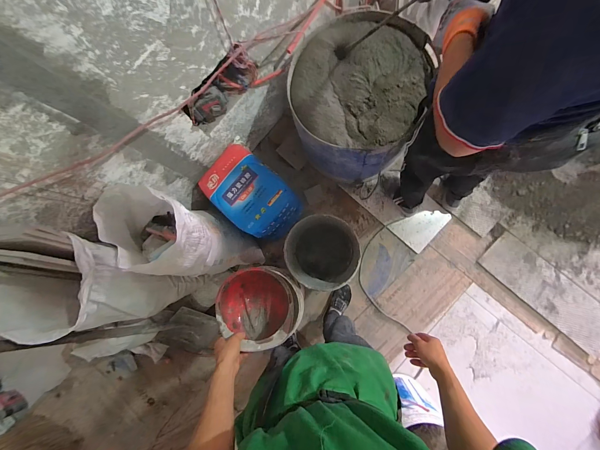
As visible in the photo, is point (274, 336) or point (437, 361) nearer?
point (437, 361)

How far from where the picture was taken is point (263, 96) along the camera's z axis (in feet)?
3.848

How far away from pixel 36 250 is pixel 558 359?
191.5 cm

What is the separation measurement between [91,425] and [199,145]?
1507 millimetres

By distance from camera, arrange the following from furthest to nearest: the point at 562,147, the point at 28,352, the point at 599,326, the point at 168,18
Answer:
the point at 28,352
the point at 599,326
the point at 168,18
the point at 562,147

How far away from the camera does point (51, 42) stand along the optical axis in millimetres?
515

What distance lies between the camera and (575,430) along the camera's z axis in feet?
3.437

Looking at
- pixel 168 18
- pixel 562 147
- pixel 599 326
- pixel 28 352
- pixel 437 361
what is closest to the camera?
pixel 562 147

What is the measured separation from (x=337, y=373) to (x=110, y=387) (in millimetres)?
1444

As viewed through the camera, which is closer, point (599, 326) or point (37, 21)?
point (37, 21)

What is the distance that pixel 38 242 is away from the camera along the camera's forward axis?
0.640 metres

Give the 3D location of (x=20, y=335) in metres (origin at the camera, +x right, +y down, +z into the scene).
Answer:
(-0.763, 0.301, 0.710)

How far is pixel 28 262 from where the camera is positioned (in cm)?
64.4

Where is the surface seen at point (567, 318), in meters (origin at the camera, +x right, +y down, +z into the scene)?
(1.177, 0.412, 1.145)

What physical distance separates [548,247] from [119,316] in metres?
1.784

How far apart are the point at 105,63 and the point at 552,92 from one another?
83.4 cm

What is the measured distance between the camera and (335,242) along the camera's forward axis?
3.883 feet

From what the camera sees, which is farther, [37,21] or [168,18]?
[168,18]

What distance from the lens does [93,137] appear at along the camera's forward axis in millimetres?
712

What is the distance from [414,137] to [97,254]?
0.988m

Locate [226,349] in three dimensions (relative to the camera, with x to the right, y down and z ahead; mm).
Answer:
(-166, 279, 585)

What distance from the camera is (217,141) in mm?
1140

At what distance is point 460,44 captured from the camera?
0.446 metres
